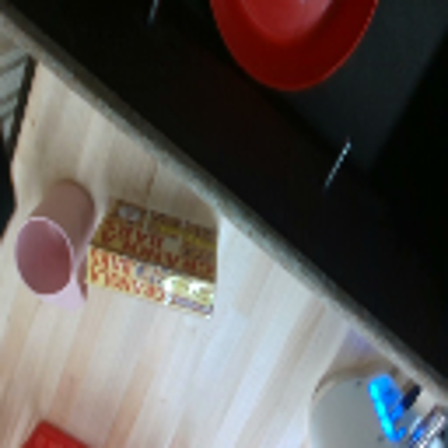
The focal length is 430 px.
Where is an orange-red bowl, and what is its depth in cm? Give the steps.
Pixel: (295, 33)
Edge pixels: (225, 45), (355, 45)
Apparent size = 355 - 225 = 130 px
True size ~ 9.1 cm
Distance from the camera = focal length * true size / apparent size = 430 * 9.1 / 130 = 30.1 cm
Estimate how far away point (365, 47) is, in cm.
32.8
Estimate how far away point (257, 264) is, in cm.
56.4
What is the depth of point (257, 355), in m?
0.613
